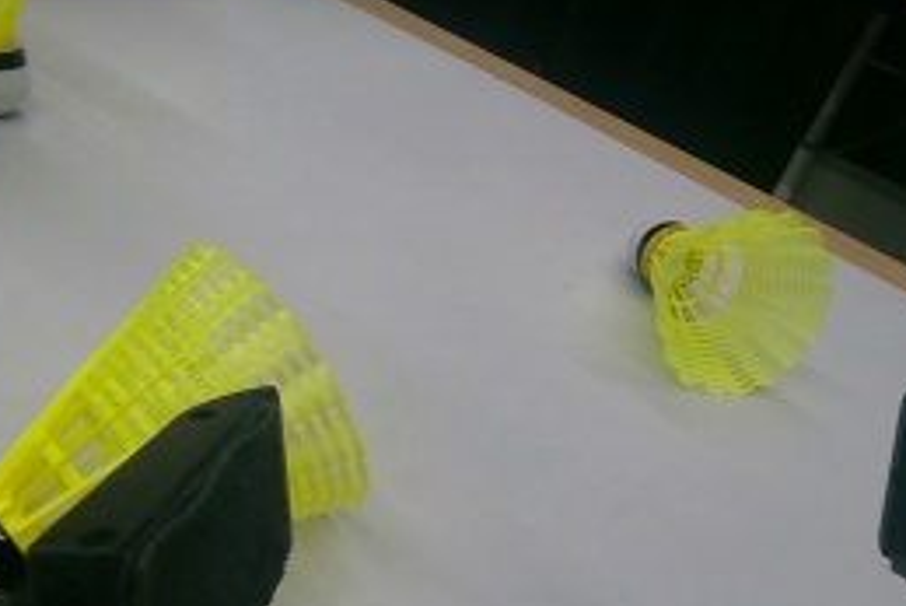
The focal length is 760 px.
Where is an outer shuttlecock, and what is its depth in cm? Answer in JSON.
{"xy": [736, 274], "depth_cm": 28.4}
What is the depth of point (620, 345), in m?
0.27
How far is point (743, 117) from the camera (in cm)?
158.6
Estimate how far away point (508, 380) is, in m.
0.24
